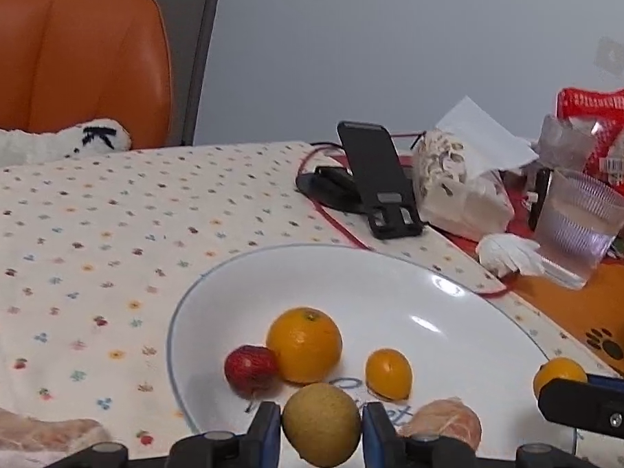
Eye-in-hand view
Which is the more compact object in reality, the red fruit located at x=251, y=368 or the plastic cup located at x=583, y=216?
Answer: red fruit
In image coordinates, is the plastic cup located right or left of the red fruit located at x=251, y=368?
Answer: right
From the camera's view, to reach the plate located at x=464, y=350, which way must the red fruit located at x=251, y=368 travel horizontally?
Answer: right
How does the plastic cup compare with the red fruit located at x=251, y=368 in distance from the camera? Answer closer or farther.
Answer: farther
